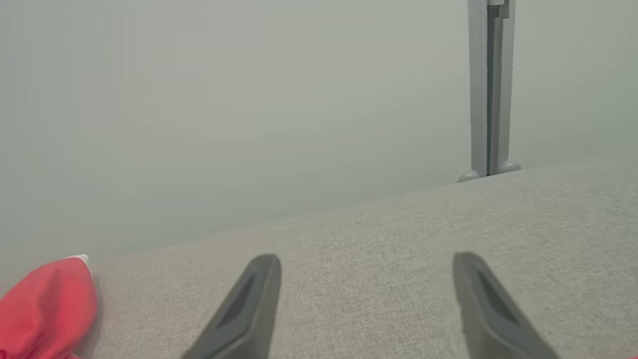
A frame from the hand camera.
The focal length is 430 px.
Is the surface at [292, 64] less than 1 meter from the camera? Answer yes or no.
yes
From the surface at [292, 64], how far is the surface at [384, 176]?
About 0.220 meters apart.
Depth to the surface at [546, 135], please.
About 0.715 meters.
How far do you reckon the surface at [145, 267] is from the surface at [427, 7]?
Estimated: 0.492 meters.
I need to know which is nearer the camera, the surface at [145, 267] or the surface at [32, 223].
The surface at [145, 267] is nearer the lens.
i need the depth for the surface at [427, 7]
Around 0.621 meters.
